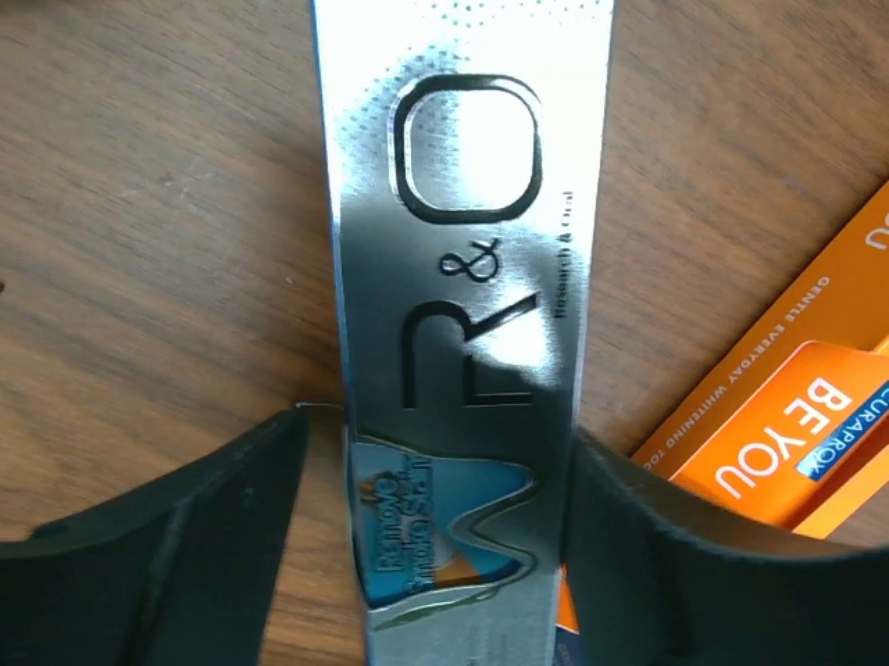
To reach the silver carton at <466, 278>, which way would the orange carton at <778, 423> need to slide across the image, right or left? Left
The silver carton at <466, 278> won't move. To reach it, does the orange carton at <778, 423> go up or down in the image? Up
